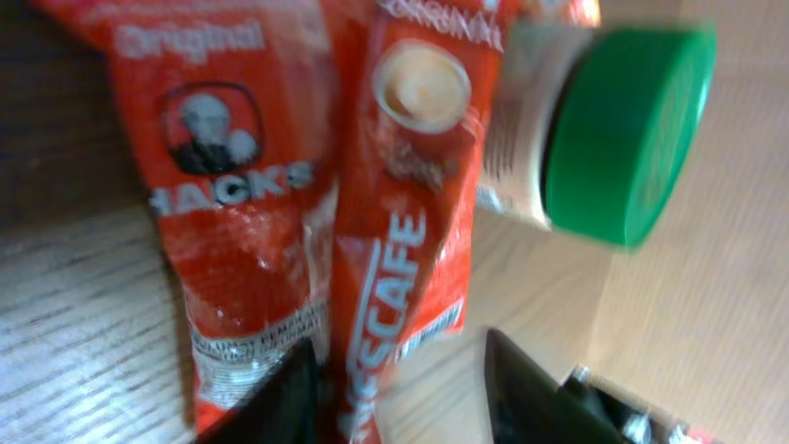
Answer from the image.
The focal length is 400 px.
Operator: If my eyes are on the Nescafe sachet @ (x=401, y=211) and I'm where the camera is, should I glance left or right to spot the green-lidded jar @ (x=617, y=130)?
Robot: right
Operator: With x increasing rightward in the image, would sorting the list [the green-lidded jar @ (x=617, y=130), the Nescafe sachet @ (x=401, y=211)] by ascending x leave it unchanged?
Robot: no
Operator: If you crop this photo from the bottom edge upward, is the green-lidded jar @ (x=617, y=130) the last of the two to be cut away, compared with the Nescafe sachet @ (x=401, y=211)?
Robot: yes
